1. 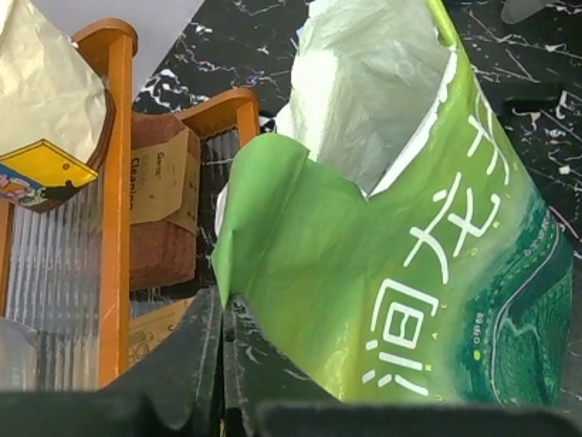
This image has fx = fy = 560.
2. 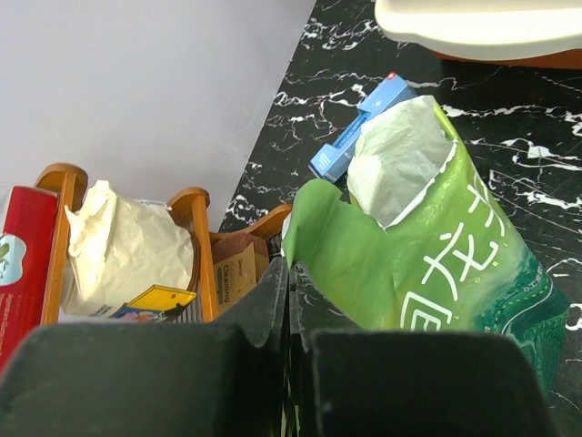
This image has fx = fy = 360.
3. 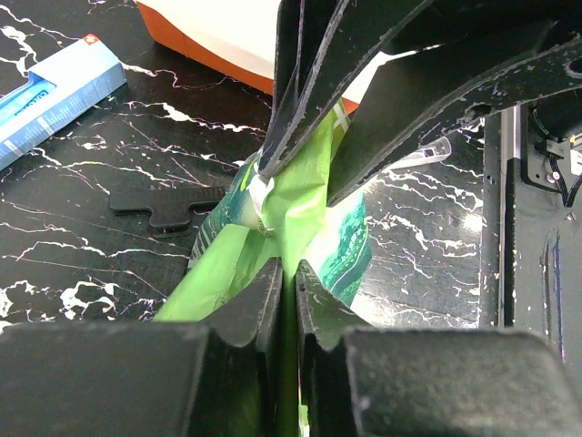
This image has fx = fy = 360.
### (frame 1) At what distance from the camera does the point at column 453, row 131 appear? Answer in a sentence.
The point at column 453, row 131 has a depth from the camera of 20.7 centimeters.

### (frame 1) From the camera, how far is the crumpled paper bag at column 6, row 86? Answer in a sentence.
Judging by eye, the crumpled paper bag at column 6, row 86 is 31.4 centimeters from the camera.

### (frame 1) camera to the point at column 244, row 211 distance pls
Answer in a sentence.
The depth of the point at column 244, row 211 is 14.6 centimeters.

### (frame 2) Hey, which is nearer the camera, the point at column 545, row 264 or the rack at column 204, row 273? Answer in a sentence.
Depth-wise, of the point at column 545, row 264 and the rack at column 204, row 273, the nearer is the point at column 545, row 264.

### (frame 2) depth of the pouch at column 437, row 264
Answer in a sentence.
The distance from the camera to the pouch at column 437, row 264 is 20.5 centimeters.

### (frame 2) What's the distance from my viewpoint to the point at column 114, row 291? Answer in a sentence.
The point at column 114, row 291 is at a depth of 32.7 centimeters.

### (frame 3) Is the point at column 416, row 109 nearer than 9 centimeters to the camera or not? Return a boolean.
false

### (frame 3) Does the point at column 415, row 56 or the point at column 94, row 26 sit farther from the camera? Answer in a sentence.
Of the point at column 415, row 56 and the point at column 94, row 26, the one with the larger depth is the point at column 94, row 26.

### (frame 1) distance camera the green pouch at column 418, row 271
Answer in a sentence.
The estimated depth of the green pouch at column 418, row 271 from the camera is 21.2 centimeters.

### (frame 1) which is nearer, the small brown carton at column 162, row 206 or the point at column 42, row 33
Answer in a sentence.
Looking at the small brown carton at column 162, row 206 and the point at column 42, row 33, what sits nearer the lens is the point at column 42, row 33.

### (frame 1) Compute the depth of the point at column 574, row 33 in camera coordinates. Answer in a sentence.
The point at column 574, row 33 appears at a camera distance of 44.3 centimeters.

